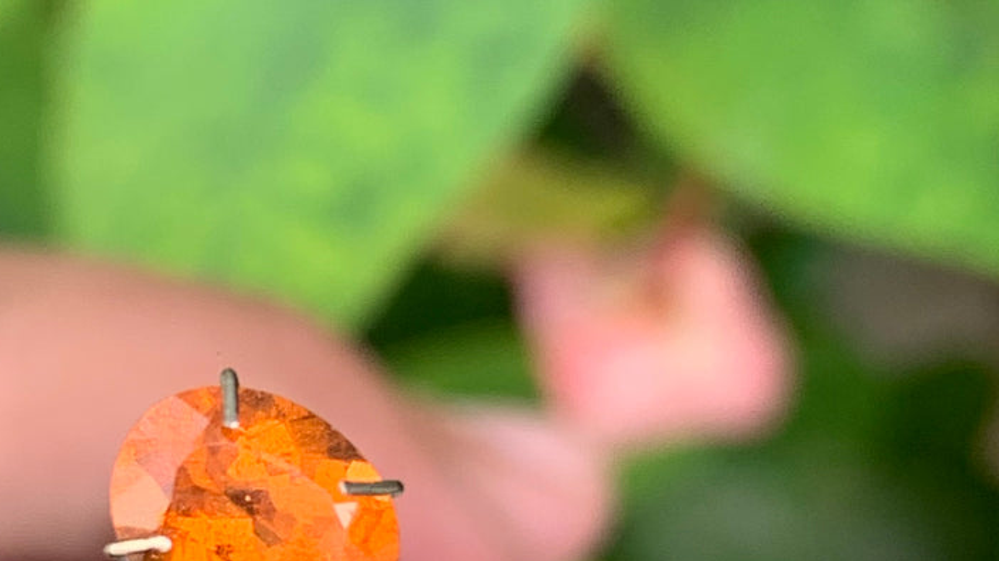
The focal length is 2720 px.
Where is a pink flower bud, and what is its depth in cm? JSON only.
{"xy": [655, 336], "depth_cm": 23.1}
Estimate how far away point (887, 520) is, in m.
0.258
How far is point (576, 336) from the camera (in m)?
0.234
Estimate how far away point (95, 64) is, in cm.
20.3
